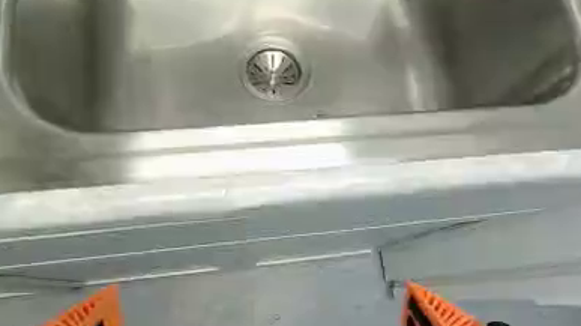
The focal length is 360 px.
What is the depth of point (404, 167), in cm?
29.8
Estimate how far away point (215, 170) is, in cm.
28.4
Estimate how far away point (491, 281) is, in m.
0.69
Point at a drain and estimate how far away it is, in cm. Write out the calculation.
Position in the image: (272, 75)
Opposite edges: (257, 51), (289, 100)
Size in pixels = sqrt((289 - 257)^2 + (100 - 51)^2) = 59 px
Real size: about 9.1 cm
Depth = focal length * real size / size in pixels = 360 * 9.1 / 59 = 55.5 cm
